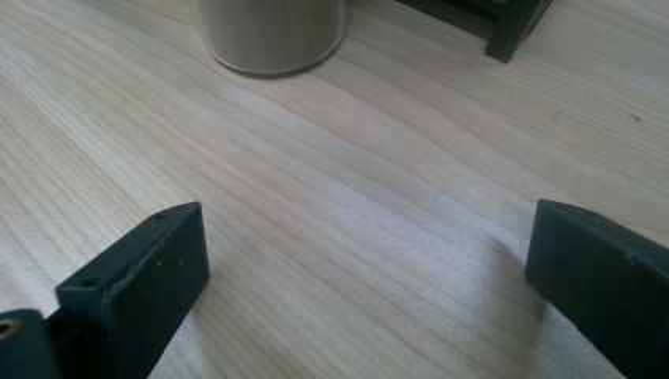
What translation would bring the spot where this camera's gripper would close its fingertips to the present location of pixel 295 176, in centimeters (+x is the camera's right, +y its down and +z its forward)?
(-2.2, -1.1, 0.7)

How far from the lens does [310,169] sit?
12.1 centimetres

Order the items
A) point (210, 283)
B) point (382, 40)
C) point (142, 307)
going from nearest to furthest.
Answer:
point (142, 307) → point (210, 283) → point (382, 40)

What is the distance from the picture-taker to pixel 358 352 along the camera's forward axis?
0.094 metres

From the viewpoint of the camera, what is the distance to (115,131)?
129 mm

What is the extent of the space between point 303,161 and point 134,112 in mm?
70

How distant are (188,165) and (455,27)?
0.129 meters

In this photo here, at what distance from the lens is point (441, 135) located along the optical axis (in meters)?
0.127

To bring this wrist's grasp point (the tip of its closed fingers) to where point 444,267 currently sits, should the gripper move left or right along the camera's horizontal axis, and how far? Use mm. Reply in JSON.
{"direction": "right", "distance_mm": 25}

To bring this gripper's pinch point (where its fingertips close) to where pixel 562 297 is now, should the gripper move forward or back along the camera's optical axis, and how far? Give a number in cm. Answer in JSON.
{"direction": "back", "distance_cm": 3.7}

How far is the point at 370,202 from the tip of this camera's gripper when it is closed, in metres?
0.004

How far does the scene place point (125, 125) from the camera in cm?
13.0

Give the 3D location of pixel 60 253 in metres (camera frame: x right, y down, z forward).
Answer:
(-0.086, 0.020, 0.107)

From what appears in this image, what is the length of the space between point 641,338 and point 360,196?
7.6 centimetres

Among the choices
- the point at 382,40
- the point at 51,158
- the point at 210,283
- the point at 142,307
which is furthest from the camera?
the point at 382,40

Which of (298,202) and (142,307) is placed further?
(298,202)

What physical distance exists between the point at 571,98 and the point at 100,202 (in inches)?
7.08

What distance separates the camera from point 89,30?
155mm

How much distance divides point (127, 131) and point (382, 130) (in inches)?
3.79

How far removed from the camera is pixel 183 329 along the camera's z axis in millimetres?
97

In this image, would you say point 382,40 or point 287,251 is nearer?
point 287,251

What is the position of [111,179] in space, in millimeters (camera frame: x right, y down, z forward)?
(-78, -4, 119)

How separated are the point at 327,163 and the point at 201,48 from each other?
0.267 ft

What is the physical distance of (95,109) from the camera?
0.438ft

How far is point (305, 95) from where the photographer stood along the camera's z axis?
0.136 meters

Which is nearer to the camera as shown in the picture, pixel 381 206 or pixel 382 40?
pixel 381 206

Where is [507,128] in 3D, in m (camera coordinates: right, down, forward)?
(0.065, -0.023, 0.129)
